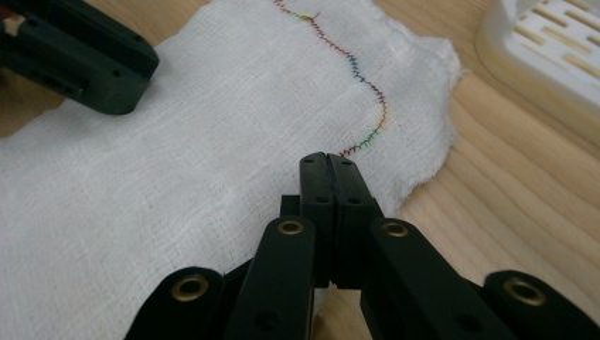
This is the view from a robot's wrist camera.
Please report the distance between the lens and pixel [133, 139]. 12.9 cm.
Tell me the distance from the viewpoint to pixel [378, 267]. Somewhere near 6.4 cm.
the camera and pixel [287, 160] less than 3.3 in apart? no
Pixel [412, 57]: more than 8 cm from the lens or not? yes
